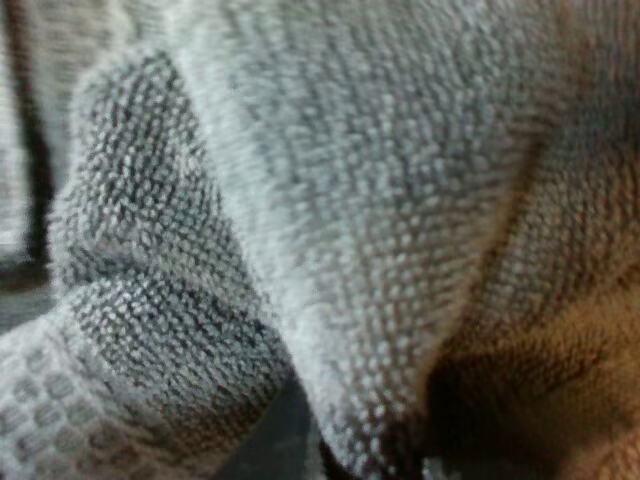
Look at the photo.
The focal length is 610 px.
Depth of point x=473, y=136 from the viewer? 10.6 centimeters
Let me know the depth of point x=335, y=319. 10.4 centimeters
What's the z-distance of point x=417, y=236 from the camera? 10.3 centimeters
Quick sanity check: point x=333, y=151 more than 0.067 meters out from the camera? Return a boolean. true
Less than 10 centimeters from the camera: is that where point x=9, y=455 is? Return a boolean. false
